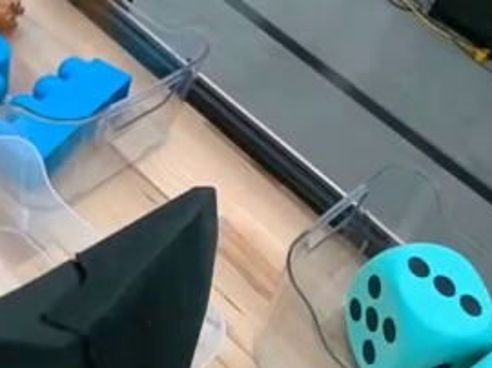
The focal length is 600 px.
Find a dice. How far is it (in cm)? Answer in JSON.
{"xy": [423, 321], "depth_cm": 38.7}
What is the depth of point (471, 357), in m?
0.397
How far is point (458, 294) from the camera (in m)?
0.414
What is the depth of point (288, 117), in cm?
201.7
